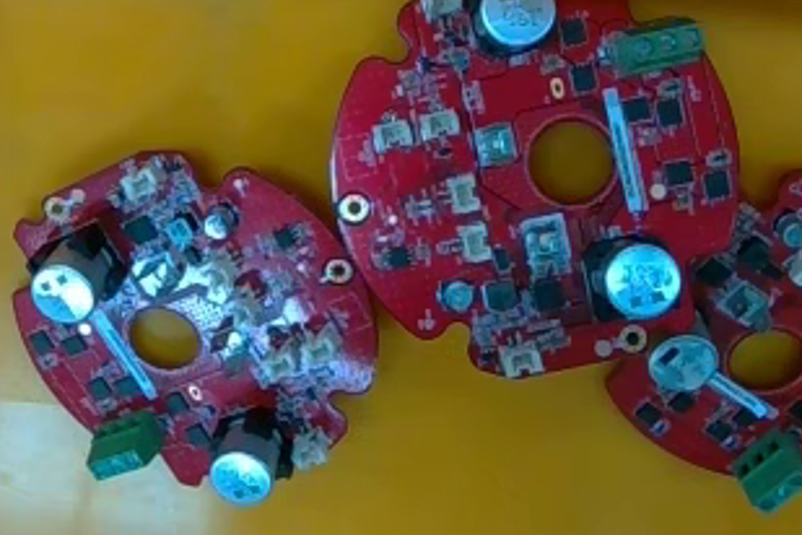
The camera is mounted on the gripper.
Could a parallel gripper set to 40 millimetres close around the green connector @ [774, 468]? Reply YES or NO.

YES.

